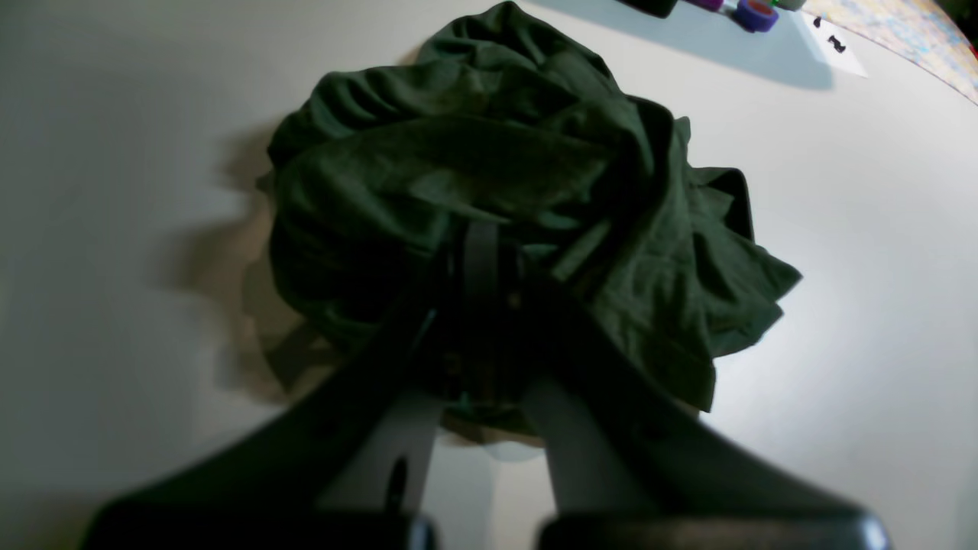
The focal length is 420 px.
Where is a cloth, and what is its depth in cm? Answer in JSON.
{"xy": [497, 132], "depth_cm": 19.0}
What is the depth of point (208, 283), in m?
0.206
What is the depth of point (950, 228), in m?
0.365
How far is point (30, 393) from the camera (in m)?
0.166
